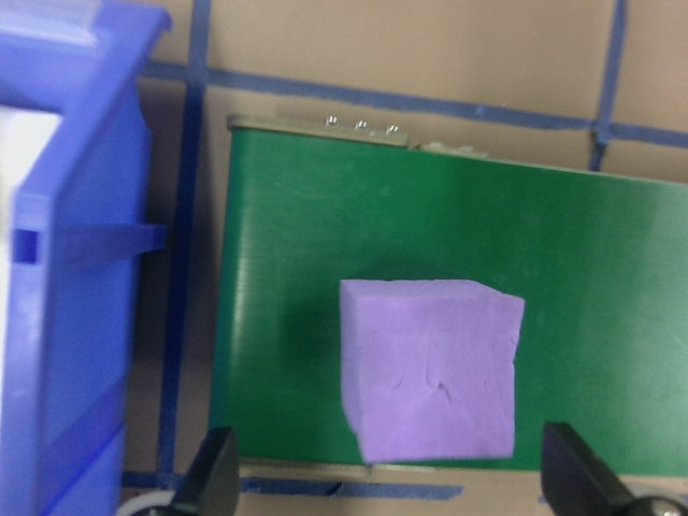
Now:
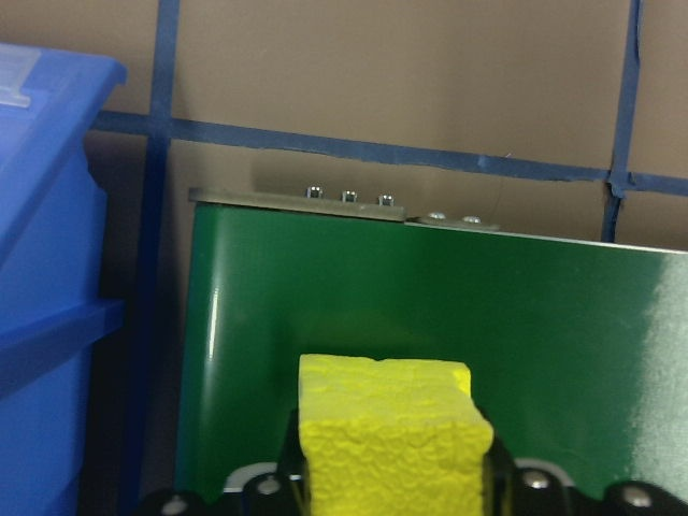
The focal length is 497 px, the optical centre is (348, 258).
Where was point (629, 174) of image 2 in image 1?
[612, 125]
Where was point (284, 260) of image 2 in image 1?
[307, 179]
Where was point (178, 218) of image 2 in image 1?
[212, 155]
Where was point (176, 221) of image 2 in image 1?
[210, 158]
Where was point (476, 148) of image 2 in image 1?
[476, 99]
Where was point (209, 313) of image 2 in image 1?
[244, 222]
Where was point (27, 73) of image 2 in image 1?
[93, 19]
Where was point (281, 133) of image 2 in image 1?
[302, 82]
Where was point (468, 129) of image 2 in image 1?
[468, 81]
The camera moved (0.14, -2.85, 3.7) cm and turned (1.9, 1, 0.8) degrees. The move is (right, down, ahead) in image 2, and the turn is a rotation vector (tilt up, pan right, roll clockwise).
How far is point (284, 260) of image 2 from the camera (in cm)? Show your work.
In image 1: (307, 179)
Lens distortion: small
Corrected for the turn = (307, 179) rotated by (-1.9, -1, -0.8) degrees = (297, 196)
Disparity in y = 196 - 260 = -64 px
Pixels from centre = 196 - 258 = -62 px
Depth = (focal length * move down - pixels from centre * move ahead) / disparity = (497 * (-2.85) - (-62) * 3.7) / (-64) = (-1416.45 - (-229.4)) / (-64) = -1187.05 / (-64) = 18.5 cm
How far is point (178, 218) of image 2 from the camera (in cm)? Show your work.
In image 1: (212, 155)
Lens distortion: small
Corrected for the turn = (212, 155) rotated by (-1.9, -1, -0.8) degrees = (202, 174)
Disparity in y = 174 - 218 = -44 px
Pixels from centre = 174 - 258 = -84 px
Depth = (focal length * move down - pixels from centre * move ahead) / disparity = (497 * (-2.85) - (-84) * 3.7) / (-44) = (-1416.45 - (-310.8)) / (-44) = -1105.65 / (-44) = 25.1 cm
